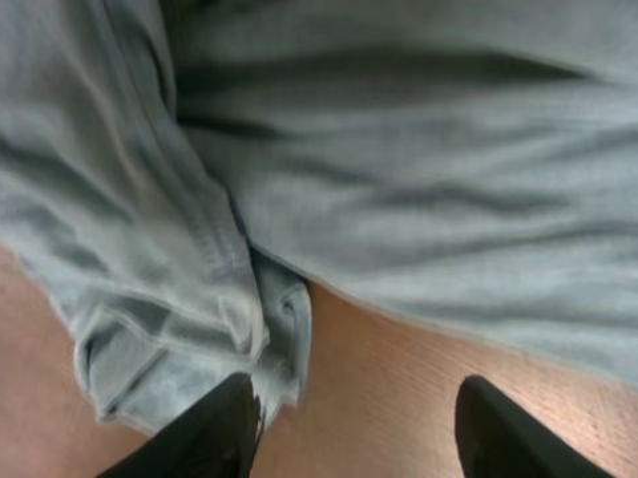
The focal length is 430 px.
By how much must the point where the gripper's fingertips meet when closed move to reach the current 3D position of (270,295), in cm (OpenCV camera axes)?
(-2.5, -1.4, 6.6)

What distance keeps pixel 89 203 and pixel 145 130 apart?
2.8 cm

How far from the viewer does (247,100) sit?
143 millimetres

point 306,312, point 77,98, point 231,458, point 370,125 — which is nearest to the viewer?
point 231,458

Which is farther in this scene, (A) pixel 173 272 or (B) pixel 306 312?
(B) pixel 306 312

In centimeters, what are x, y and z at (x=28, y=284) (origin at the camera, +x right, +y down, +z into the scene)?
(-13.2, 2.1, 20.7)

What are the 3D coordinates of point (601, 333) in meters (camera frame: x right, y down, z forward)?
(0.097, 0.033, 0.140)

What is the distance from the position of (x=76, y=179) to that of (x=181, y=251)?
0.036m

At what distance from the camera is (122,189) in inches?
4.93

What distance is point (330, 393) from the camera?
0.581ft

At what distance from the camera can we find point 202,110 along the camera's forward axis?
0.146 m

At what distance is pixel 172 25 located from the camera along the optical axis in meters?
0.137

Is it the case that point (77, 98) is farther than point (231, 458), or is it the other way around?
point (77, 98)

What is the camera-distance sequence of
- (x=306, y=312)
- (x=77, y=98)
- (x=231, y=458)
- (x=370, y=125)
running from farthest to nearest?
(x=306, y=312), (x=370, y=125), (x=77, y=98), (x=231, y=458)

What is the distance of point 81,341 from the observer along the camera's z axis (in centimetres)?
18.0

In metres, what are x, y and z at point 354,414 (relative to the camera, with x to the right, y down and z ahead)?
(0.015, 0.072, 0.176)

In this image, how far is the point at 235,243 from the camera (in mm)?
134

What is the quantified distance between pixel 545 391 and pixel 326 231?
10.0 cm

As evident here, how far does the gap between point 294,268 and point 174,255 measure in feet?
0.155

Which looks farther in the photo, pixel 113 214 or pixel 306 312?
pixel 306 312

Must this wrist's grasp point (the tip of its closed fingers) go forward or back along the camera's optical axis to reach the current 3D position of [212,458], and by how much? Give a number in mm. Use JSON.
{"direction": "back", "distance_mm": 24}

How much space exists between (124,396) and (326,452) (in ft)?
0.284

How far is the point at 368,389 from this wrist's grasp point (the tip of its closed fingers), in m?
0.082

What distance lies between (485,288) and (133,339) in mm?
134

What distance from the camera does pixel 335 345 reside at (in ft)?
0.560

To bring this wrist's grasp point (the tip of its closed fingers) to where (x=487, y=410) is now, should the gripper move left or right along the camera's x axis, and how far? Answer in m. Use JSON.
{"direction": "right", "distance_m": 0.022}

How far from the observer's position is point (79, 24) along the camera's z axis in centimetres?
11.2
